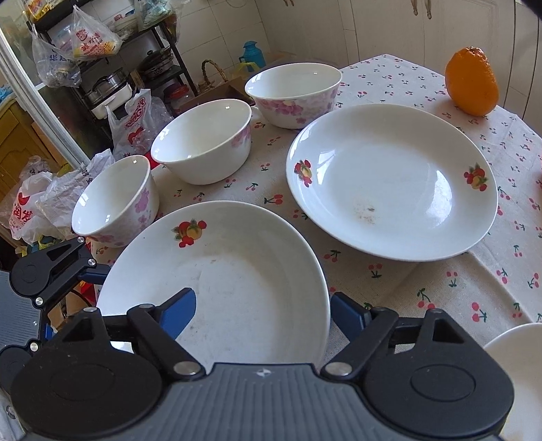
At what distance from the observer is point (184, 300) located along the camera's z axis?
0.376 ft

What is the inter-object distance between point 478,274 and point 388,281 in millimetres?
76

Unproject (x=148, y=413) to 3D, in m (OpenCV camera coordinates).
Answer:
(-0.025, 0.039, 0.037)

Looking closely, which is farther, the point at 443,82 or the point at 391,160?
the point at 443,82

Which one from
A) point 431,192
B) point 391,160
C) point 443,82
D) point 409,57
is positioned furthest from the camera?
point 409,57

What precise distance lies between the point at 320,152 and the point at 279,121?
6.9 cm

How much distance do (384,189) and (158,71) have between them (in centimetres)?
147.9

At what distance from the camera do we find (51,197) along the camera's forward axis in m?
0.605

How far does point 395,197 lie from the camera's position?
20.2 centimetres

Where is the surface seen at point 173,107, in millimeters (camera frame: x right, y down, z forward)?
(-557, -659, 1306)

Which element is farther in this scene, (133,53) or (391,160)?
(133,53)

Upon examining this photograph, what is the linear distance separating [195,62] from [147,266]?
5.596 ft

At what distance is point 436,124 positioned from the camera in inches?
8.01

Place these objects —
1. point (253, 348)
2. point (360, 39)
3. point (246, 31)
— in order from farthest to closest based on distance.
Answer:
point (246, 31) → point (360, 39) → point (253, 348)

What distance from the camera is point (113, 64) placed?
1.138 metres

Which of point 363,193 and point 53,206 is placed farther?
point 53,206

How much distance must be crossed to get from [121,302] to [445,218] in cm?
27.0

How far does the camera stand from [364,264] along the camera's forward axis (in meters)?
0.176

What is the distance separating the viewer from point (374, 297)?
160 millimetres

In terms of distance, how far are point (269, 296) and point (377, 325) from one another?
0.105 m

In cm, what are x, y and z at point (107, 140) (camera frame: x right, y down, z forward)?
(-88.7, -45.0, 115.7)

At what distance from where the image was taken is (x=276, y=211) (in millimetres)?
225

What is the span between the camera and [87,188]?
0.812 ft
